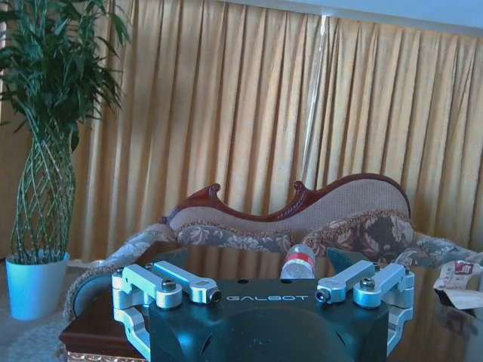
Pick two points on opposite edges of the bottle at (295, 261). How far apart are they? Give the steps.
True size ~ 6.3 cm
Opposite edges: (284, 261), (315, 261)
Apparent size = 315 - 284 = 31 px
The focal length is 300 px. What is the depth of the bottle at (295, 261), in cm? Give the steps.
Distance from the camera = focal length * true size / apparent size = 300 * 6.3 / 31 = 61.0 cm
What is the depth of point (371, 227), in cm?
176.0
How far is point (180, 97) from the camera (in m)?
2.456
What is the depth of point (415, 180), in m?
2.617
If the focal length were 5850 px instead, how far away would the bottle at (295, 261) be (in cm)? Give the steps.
Distance from the camera = focal length * true size / apparent size = 5850 * 6.3 / 31 = 1188.9 cm
